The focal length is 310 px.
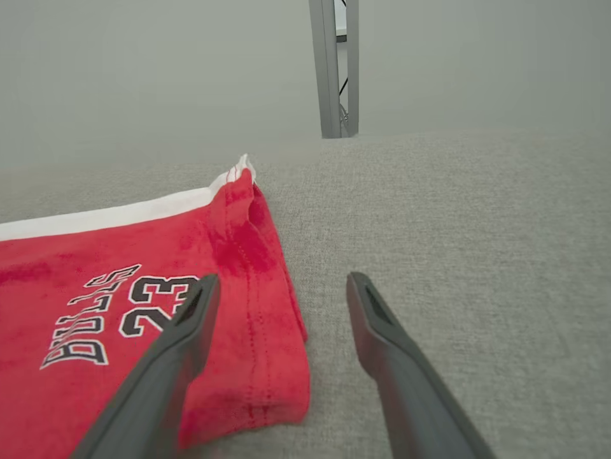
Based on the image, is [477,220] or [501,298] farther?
[477,220]

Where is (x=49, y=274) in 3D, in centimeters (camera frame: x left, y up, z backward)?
(13.0, -2.2, -14.6)

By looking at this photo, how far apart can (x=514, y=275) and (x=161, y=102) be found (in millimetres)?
631

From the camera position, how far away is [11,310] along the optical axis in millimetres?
130

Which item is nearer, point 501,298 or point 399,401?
point 399,401

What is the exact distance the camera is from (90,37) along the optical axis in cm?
53.0

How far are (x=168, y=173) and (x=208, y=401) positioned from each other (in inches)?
8.70

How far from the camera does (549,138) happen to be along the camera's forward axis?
24.5 cm

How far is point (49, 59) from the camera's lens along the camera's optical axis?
22.03 inches

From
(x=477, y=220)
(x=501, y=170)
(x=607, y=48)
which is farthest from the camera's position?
(x=607, y=48)

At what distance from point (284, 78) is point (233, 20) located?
113mm

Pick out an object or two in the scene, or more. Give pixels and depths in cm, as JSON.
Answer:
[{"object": "shorts", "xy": [63, 319], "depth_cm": 12.5}]

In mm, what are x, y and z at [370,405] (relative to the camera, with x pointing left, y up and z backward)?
(-21, -58, -100)

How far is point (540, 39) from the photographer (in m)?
0.469

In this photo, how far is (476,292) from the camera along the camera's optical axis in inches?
5.21

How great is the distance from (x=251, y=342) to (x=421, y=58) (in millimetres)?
531

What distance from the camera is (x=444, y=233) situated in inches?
6.45

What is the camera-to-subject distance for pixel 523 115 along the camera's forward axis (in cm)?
53.2
